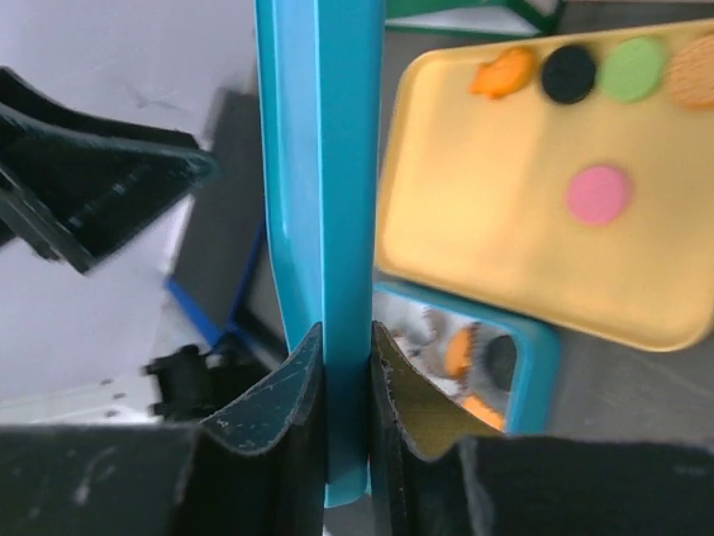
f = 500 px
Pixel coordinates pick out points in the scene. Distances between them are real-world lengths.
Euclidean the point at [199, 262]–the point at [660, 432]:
62.4 centimeters
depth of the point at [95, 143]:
23.6 centimeters
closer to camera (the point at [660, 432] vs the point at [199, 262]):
the point at [660, 432]
